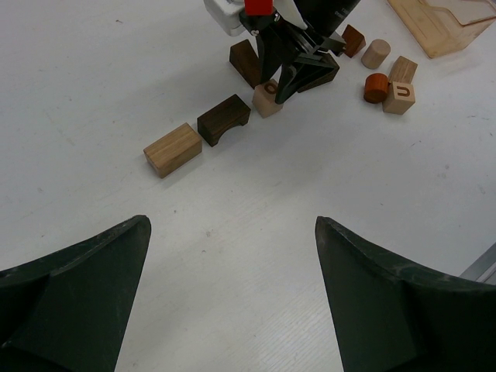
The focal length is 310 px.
1. Suppose the dark brown wooden arch block at x=223, y=119 was accidentally set down in the reddish-brown cylinder at x=377, y=87's spot. To return it, should it go right or left in this view?
left
2. Held up as a printed transparency and seen from its reverse side, which side of the tan rectangular wooden block at x=172, y=149 would the reddish-brown cylinder at x=377, y=87 be on, right or left?
left
3. If this image loads line by line from the bottom up, which of the reddish-brown cylinder at x=377, y=87 or the tan rectangular wooden block at x=172, y=149 appears on screen first?
the tan rectangular wooden block
4. Reading the image from its left edge, does the tan wooden cylinder at x=377, y=54 come later than the tan rectangular wooden block at x=172, y=149?
yes
5. With x increasing rightward in the image, would sorting the list [the tan wooden cylinder at x=377, y=54, the dark brown wooden arch block at x=223, y=119] by descending x leave it unchanged?
yes
